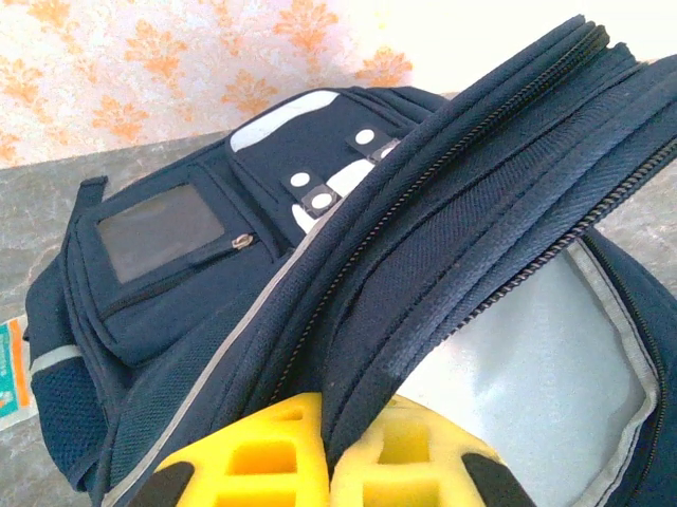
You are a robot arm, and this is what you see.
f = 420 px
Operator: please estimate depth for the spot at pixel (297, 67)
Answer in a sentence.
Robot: Looking through the camera, the spot at pixel (297, 67) is about 16.5 inches away.
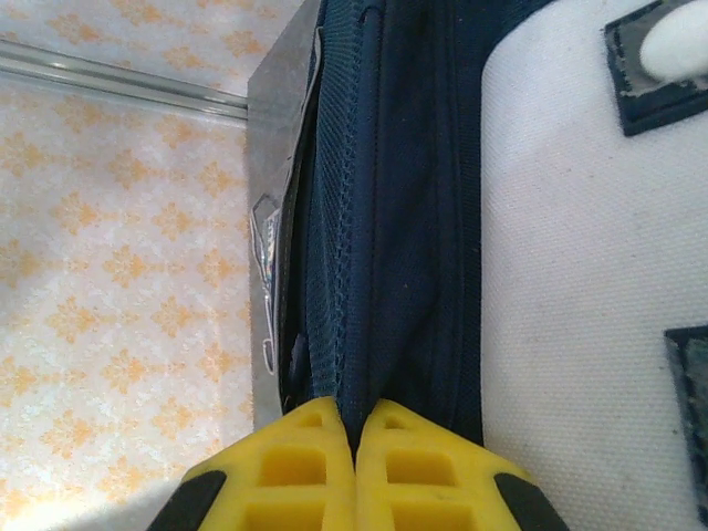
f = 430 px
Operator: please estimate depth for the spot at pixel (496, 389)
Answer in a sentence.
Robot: Looking through the camera, the spot at pixel (496, 389) is about 4.0 inches away.
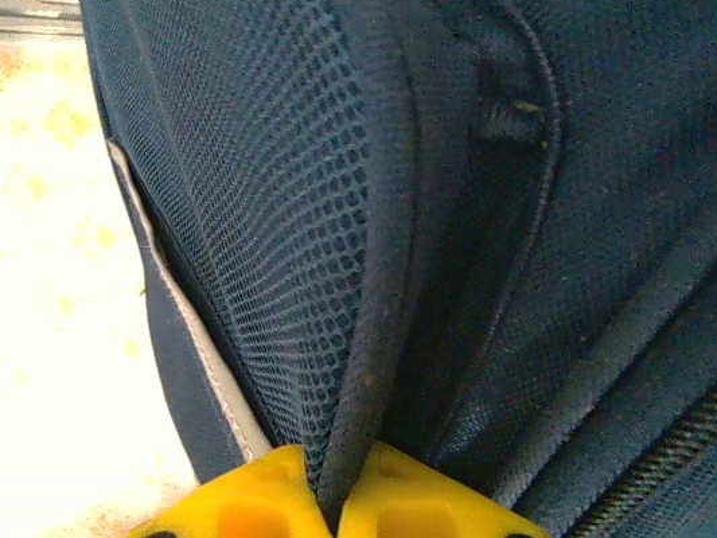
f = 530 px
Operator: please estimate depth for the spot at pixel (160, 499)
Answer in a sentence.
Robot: Looking through the camera, the spot at pixel (160, 499) is about 25.7 inches away.
